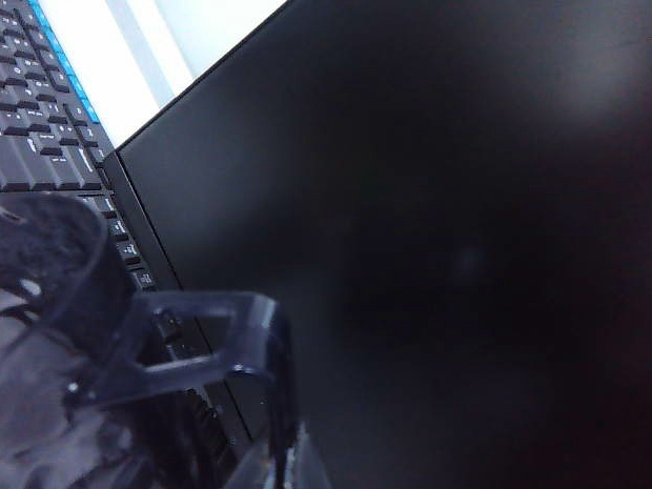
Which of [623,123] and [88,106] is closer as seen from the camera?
[623,123]

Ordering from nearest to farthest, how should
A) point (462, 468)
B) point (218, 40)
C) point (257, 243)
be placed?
1. point (462, 468)
2. point (257, 243)
3. point (218, 40)

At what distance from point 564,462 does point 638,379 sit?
0.046 m

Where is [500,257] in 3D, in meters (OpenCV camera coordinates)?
(0.073, 0.005, 0.200)

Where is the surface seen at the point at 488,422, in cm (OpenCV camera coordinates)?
(7.0, 7.7, 20.8)

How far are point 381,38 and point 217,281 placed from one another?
14.8 centimetres

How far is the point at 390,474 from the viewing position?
0.228m

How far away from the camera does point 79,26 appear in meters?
0.405

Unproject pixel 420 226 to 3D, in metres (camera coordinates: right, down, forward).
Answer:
(0.042, -0.008, 0.213)

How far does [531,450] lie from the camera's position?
0.660ft

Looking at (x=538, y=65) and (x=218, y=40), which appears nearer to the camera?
(x=538, y=65)

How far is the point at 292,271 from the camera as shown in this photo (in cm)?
24.1

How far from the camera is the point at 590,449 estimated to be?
0.193 meters

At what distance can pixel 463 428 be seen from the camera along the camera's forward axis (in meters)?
0.212

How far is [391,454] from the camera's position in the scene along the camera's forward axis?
0.746 feet

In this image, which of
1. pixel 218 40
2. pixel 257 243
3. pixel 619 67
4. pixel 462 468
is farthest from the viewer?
pixel 218 40

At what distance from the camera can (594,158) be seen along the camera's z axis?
0.603 ft

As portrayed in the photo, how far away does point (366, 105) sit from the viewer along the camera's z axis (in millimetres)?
218

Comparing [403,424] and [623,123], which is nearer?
[623,123]

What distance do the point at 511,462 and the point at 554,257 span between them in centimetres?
9.0

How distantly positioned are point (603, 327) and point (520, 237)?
4.7 cm

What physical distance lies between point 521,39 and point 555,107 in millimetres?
31

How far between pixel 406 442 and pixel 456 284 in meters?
0.079
